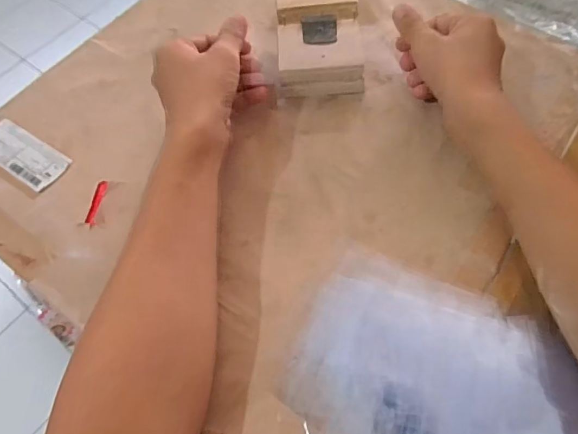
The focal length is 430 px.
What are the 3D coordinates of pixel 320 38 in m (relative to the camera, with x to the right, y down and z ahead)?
(0.031, -0.167, 0.400)

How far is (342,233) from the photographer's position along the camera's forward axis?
34.1 cm

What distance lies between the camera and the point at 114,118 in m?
0.441

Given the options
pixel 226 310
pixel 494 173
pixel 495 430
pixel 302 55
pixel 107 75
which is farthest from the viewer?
pixel 107 75

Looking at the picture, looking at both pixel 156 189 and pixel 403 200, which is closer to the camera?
pixel 156 189

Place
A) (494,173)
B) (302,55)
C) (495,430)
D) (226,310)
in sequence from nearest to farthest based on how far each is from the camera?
(495,430)
(494,173)
(226,310)
(302,55)

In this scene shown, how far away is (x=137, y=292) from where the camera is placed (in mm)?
287

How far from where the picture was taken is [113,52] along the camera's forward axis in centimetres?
48.7

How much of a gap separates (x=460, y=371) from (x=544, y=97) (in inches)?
10.42

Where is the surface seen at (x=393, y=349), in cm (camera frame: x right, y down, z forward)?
(7.3, 9.2, 28.9)

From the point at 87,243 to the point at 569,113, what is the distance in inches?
17.19

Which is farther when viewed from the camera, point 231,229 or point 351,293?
point 231,229

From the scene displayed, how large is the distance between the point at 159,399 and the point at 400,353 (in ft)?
0.514

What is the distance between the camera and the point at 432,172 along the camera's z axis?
35.6 cm

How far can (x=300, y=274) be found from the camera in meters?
0.329

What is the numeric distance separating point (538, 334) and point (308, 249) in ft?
0.581

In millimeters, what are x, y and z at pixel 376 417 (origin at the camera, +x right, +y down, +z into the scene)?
(58, 131, 273)

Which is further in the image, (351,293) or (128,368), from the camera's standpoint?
(351,293)

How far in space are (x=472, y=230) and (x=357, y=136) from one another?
0.134m

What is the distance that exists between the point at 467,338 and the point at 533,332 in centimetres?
4.6

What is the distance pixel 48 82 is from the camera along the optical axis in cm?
47.9

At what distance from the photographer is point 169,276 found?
29.7cm

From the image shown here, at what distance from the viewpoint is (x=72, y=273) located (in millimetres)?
367
